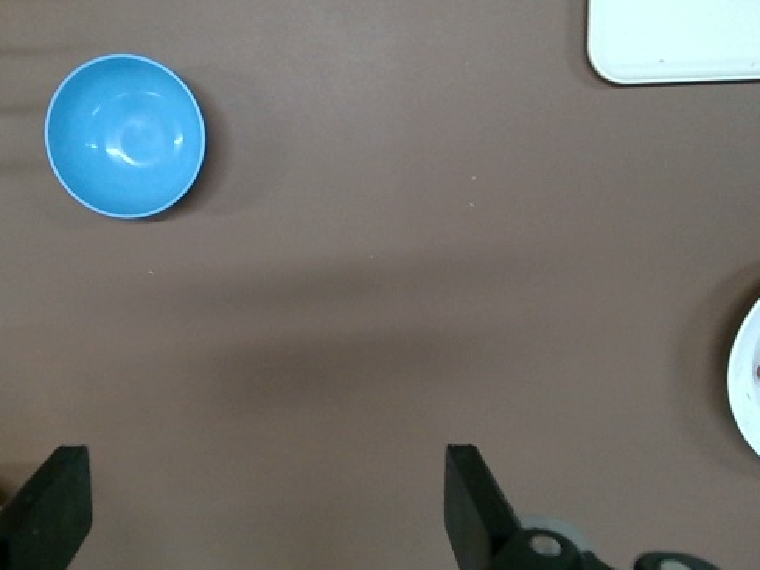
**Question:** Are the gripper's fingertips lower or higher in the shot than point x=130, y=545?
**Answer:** Higher.

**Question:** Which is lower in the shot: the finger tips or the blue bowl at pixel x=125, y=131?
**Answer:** The finger tips.

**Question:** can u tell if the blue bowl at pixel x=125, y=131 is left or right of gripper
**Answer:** Left.

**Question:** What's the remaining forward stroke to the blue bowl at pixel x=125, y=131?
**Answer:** 38.1 centimeters.

